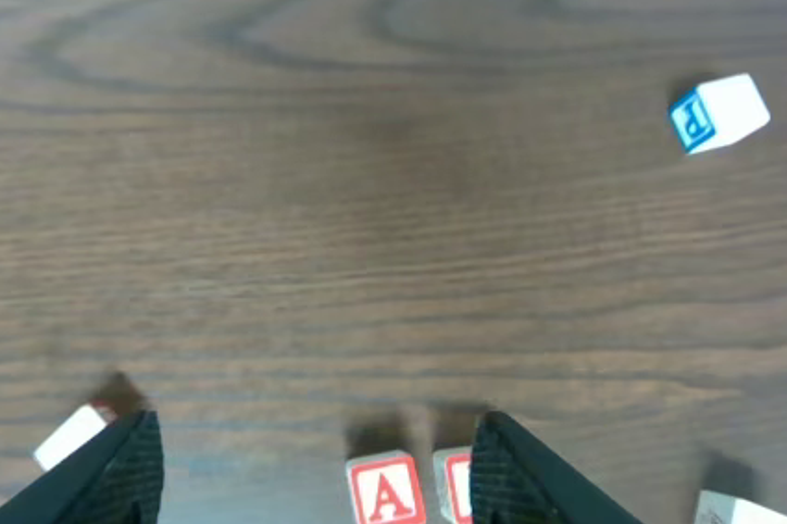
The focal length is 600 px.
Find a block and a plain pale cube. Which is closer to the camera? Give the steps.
Block: at (721, 113), depth ≈ 32.3 cm
Plain pale cube: at (74, 424), depth ≈ 27.7 cm
Compare the depths: 27.7 < 32.3
Closer to the camera: plain pale cube
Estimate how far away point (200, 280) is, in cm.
32.6
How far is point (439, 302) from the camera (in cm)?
32.4
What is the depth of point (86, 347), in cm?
31.6
